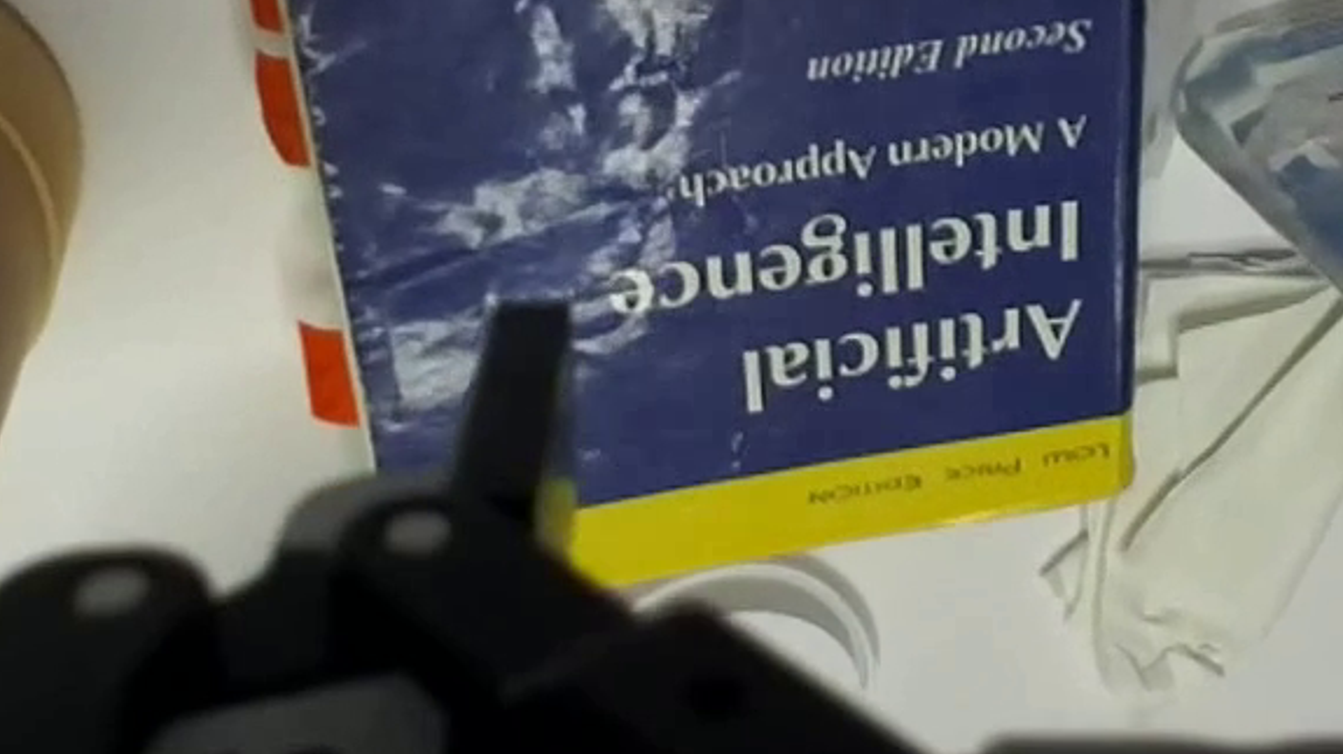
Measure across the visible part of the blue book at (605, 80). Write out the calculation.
Physical size ≈ 18.2 cm
Edges: (299, 76), (1135, 89)
Size in pixels = √((1135 - 299)² + (89 - 76)²) = 836 px
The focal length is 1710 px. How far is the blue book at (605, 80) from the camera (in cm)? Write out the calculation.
Distance = focal length · physical size / size in pixels = 1710 · 18.2 / 836 = 37.2 cm
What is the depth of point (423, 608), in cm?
10.7
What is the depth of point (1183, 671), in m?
0.51
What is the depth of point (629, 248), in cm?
37.4
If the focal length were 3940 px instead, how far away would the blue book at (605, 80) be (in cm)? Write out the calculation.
Distance = focal length · physical size / size in pixels = 3940 · 18.2 / 836 = 85.8 cm
